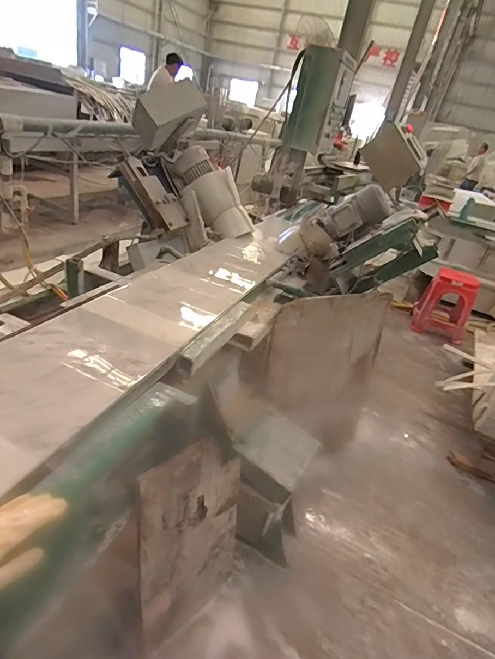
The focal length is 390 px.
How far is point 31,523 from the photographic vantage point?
0.51 m

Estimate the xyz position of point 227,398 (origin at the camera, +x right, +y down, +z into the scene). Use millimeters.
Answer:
(-66, 223, 1265)

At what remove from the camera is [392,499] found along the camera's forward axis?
1564 mm

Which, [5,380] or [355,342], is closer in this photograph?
[5,380]

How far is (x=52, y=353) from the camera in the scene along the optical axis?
0.83 meters

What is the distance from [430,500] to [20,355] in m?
1.58

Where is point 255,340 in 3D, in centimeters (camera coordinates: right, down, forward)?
(2.4, 3.4, 118.3)

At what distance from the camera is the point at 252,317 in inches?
48.88

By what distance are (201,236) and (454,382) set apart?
1.31 meters

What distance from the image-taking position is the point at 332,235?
1549 mm

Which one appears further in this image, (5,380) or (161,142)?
(161,142)

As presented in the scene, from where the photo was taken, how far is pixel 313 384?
154.4 cm

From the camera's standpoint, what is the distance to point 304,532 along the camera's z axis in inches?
54.40

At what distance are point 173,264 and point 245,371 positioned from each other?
1.506 feet

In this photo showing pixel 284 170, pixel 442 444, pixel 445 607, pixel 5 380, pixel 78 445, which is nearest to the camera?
pixel 78 445

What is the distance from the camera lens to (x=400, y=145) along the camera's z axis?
1197 millimetres

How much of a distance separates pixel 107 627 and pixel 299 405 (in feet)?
3.01

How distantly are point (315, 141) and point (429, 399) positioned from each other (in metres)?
1.55

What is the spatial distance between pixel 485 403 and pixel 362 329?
0.65 m

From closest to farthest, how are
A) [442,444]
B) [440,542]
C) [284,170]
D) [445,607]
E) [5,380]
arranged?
1. [5,380]
2. [445,607]
3. [440,542]
4. [442,444]
5. [284,170]

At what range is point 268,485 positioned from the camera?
43.84 inches

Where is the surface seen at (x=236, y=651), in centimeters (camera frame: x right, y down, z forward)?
(-2.9, 86.7, 105.4)

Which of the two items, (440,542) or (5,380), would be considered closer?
(5,380)
